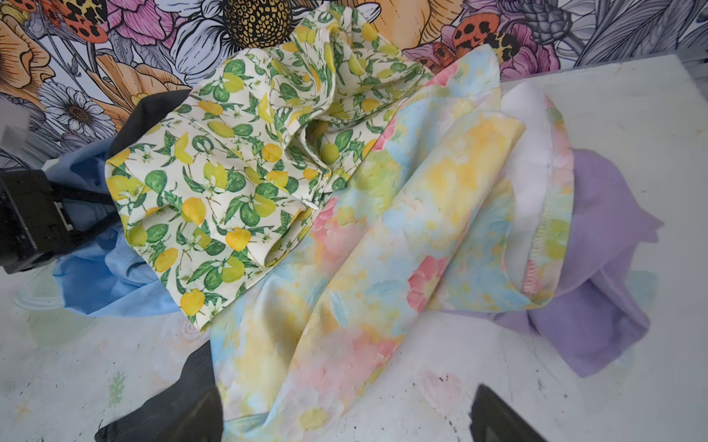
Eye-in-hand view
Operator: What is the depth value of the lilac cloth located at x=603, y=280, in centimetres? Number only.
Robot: 18.3
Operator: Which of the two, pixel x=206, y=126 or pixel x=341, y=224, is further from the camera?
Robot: pixel x=206, y=126
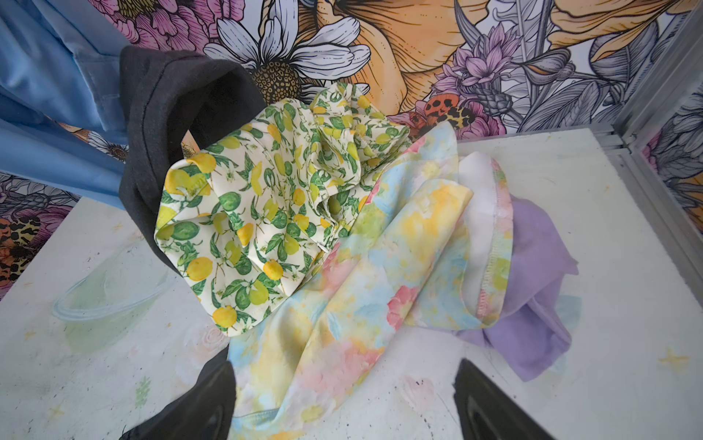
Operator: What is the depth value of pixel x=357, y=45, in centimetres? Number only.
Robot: 35.6
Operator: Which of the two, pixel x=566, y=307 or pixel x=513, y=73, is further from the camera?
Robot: pixel x=513, y=73
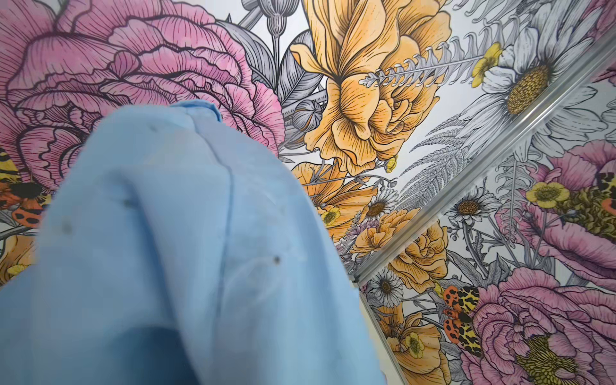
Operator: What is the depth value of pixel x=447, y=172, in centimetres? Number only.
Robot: 59.4
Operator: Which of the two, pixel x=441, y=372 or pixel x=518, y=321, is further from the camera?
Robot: pixel x=441, y=372
